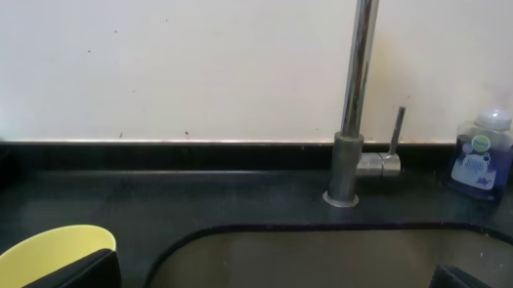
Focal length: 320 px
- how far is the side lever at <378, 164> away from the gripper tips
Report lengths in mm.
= 351
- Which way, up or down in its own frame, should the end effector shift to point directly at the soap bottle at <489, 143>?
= down
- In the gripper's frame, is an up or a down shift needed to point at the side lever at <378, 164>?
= down
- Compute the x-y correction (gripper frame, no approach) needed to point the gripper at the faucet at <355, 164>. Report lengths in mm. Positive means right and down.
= (+97, +121)
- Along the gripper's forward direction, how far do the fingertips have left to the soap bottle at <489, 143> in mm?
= 321
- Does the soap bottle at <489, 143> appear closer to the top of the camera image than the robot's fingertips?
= yes
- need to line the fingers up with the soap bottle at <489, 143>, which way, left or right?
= right
